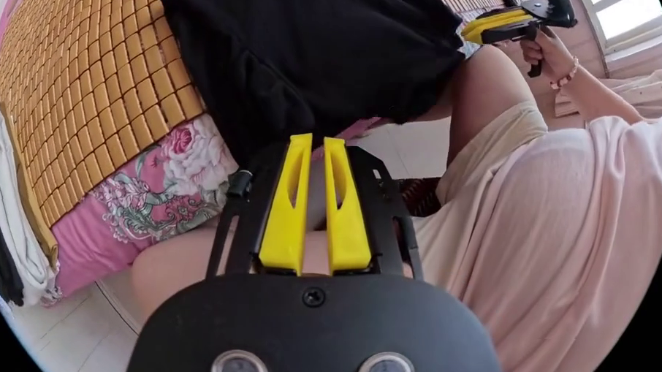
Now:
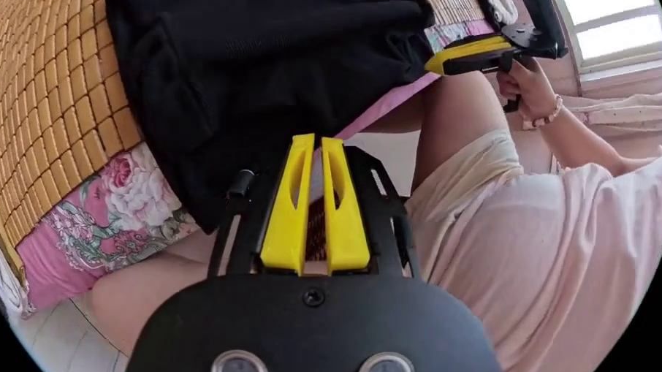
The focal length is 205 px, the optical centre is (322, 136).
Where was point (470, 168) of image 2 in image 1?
[500, 137]
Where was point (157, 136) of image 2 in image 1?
[219, 105]
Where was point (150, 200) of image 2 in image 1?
[207, 165]
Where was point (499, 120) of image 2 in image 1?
[524, 92]
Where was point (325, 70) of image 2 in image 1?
[360, 51]
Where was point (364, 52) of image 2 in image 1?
[392, 36]
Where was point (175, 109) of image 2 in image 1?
[236, 82]
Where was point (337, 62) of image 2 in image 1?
[369, 44]
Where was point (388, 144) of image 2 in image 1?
[423, 138]
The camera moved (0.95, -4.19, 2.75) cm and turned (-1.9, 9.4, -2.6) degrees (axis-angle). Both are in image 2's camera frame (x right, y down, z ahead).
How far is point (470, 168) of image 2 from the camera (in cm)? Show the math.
Same point in image 1: (500, 137)
Lens distortion: too large to triangulate
Estimated depth ≈ 24.8 cm
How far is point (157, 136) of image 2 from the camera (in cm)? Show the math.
Same point in image 1: (219, 105)
Lens distortion: too large to triangulate
Estimated depth ≈ 14.1 cm
